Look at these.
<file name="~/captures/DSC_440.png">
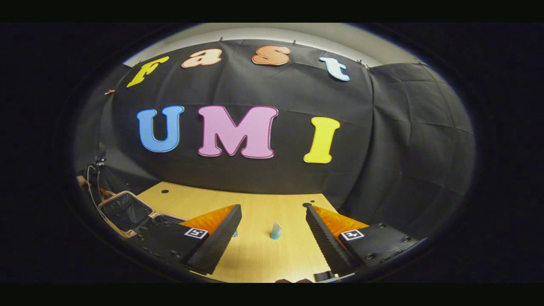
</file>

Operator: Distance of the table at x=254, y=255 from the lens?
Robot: 33.0 centimetres
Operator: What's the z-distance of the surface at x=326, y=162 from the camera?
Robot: 67.9 centimetres
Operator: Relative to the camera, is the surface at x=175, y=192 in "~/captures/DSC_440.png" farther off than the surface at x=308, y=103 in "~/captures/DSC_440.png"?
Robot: yes
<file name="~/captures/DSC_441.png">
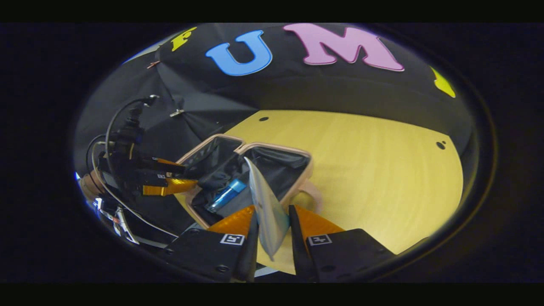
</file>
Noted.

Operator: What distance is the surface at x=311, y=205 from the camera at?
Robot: 26.7 centimetres
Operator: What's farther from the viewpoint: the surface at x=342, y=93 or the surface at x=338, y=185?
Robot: the surface at x=342, y=93
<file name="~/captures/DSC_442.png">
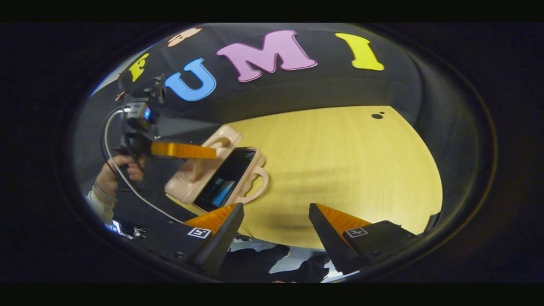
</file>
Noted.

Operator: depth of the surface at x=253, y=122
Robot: 74.7 centimetres
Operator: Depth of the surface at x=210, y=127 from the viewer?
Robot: 77.7 centimetres
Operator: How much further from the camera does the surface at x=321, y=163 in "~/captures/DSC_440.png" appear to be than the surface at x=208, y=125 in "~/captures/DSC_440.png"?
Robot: 15.2 centimetres
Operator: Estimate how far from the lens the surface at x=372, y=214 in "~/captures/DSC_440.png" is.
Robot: 59.2 centimetres
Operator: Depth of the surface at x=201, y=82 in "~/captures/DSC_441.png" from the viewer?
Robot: 42.6 centimetres
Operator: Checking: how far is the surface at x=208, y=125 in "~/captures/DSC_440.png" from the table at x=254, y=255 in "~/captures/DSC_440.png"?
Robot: 65.5 centimetres
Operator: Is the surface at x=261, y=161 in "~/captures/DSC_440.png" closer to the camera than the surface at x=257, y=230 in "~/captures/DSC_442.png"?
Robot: no
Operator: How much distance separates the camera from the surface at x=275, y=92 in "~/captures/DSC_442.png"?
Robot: 56.7 centimetres
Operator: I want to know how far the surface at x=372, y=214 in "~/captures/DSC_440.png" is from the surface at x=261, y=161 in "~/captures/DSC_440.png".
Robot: 86.6 centimetres
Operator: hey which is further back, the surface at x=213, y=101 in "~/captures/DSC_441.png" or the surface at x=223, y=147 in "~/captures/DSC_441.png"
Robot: the surface at x=213, y=101 in "~/captures/DSC_441.png"
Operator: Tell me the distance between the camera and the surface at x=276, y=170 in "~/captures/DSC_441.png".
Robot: 36.0 centimetres
